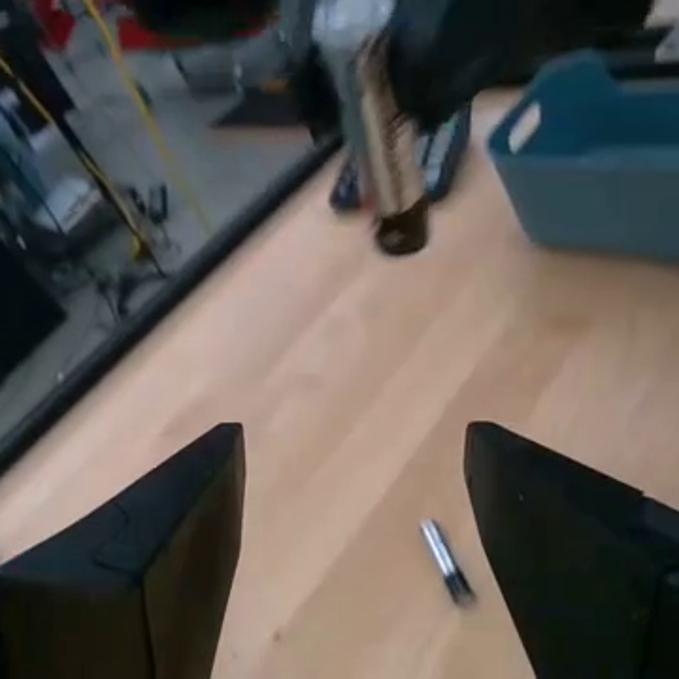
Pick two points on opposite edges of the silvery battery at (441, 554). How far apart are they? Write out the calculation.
Real size ~ 4.6 cm
Opposite edges: (426, 521), (466, 604)
Apparent size = sqrt((466 - 426)**2 + (604 - 521)**2) = 92 px
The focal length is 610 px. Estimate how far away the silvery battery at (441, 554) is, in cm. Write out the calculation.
Depth = focal length * real size / apparent size = 610 * 4.6 / 92 = 30.5 cm
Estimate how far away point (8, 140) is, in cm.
307.2
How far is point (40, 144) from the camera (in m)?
3.544
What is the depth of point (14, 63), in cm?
266.4
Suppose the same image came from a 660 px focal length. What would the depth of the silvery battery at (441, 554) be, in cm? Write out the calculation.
Depth = focal length * real size / apparent size = 660 * 4.6 / 92 = 33.0 cm
